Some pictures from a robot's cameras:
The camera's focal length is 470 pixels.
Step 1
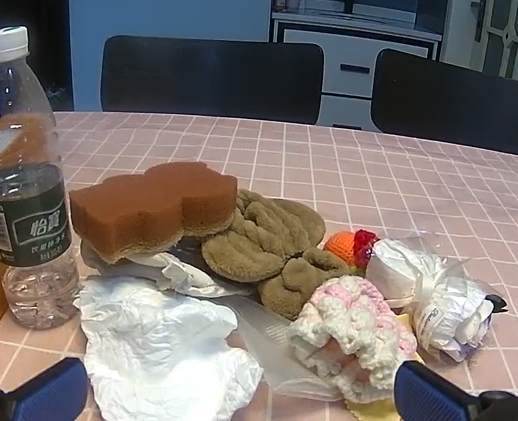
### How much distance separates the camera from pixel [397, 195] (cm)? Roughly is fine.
60

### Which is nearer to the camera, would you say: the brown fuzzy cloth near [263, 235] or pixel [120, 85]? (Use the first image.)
brown fuzzy cloth near [263, 235]

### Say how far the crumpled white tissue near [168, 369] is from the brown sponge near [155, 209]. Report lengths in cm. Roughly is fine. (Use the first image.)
11

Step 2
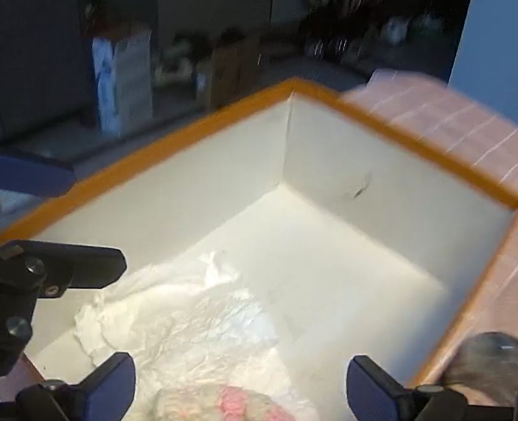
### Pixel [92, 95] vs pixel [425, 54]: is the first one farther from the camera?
nope

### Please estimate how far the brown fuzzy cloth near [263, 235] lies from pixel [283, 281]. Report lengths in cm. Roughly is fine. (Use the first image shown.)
4

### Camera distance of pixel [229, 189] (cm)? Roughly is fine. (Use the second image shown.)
38

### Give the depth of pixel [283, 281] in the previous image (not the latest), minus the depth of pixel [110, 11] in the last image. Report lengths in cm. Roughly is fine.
-136

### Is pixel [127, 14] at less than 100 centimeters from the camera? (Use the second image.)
nope

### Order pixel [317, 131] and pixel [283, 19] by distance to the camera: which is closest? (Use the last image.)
pixel [317, 131]

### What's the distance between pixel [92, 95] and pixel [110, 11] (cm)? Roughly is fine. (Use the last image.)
35

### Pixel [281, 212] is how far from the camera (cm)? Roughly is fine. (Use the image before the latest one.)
41

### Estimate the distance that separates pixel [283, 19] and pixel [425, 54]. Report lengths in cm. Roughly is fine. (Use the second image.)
91

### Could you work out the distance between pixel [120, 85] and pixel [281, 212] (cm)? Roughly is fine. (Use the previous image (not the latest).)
57

